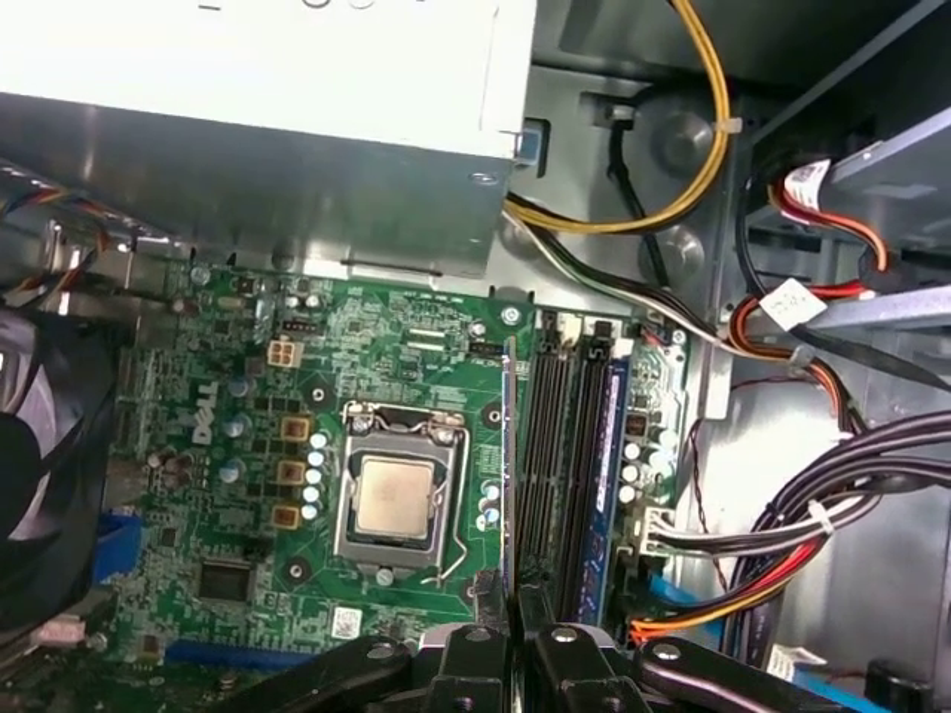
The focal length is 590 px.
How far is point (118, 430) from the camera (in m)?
0.244
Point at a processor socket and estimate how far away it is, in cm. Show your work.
Pixel: (404, 453)
Edge pixels: (396, 573), (407, 407)
Apparent size = sqrt((407 - 396)^2 + (573 - 407)^2) = 166 px
Real size: about 7.0 cm
Depth = focal length * real size / apparent size = 590 * 7.0 / 166 = 24.9 cm
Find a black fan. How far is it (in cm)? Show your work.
Pixel: (57, 360)
Edge pixels: (57, 317), (57, 612)
Apparent size = 612 - 317 = 295 px
Real size: about 9.1 cm
Depth = focal length * real size / apparent size = 590 * 9.1 / 295 = 18.2 cm
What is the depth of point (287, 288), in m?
0.249
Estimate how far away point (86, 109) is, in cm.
11.0
